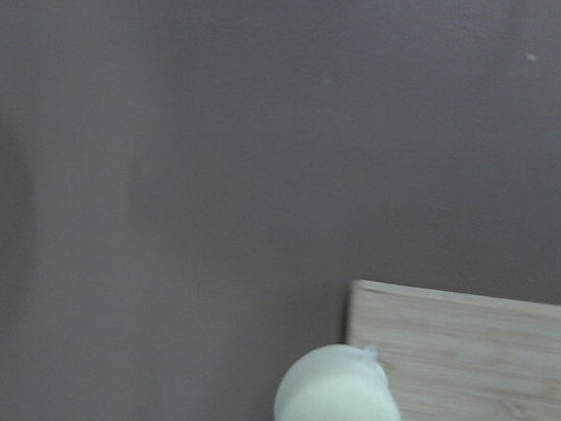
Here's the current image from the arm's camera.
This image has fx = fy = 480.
**Question:** How far into the scene is the spot at column 285, row 247, counting from the camera?
A: 23.5cm
B: 7.3cm
C: 13.1cm
**Answer:** A

**Question:** How far off is the spot at column 461, row 298 from whoever took this picture?
A: 20.8cm
B: 11.5cm
C: 6.4cm
D: 3.5cm
**Answer:** A

**Question:** How far off is the spot at column 498, row 24 from whoever took this picture?
A: 21.9cm
B: 45.4cm
**Answer:** A

**Question:** What is the distance between the camera and the spot at column 473, row 419?
A: 57.9cm
B: 20.8cm
C: 34.7cm
D: 12.4cm
**Answer:** B

